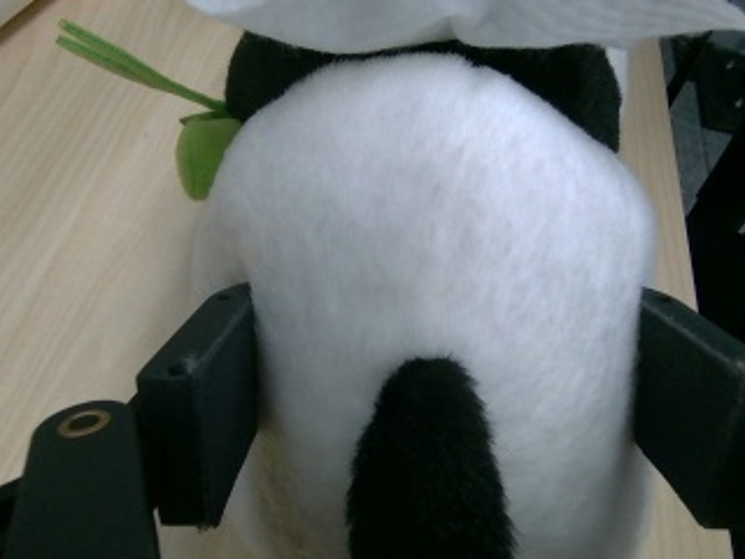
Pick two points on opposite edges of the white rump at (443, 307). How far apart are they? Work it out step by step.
True size ~ 6.2 cm
Endpoints: (254, 307), (636, 307)
Apparent size = 636 - 254 = 382 px
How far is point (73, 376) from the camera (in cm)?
19.6
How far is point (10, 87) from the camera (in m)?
0.255
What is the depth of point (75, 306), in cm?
20.8
